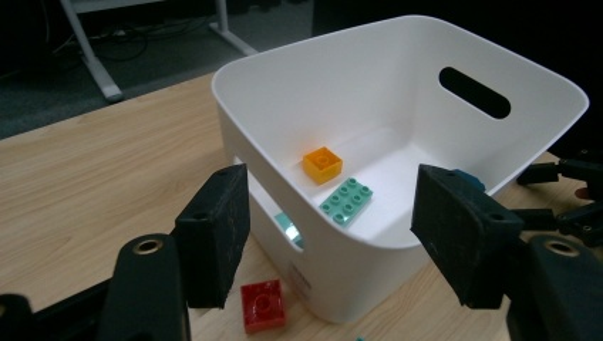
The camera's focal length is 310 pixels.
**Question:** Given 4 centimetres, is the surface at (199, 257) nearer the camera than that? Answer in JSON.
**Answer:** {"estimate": false}

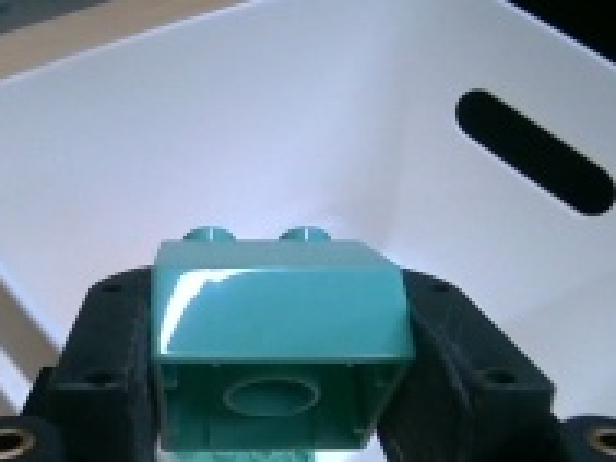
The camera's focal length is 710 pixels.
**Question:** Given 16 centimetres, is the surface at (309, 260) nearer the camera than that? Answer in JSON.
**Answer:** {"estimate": true}

